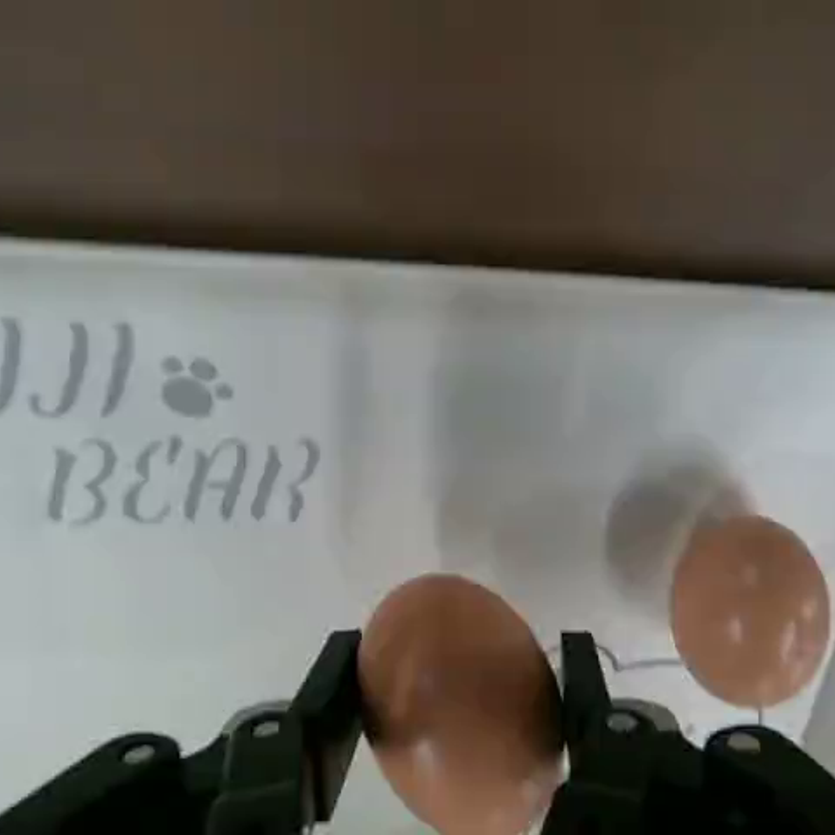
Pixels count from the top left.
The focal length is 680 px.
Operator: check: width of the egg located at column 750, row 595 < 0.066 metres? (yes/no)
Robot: Yes
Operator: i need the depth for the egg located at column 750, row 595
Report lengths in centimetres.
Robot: 18.0 centimetres
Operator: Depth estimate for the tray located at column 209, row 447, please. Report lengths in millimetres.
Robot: 167 millimetres
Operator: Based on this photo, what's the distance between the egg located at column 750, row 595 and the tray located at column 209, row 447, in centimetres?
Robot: 14.6 centimetres
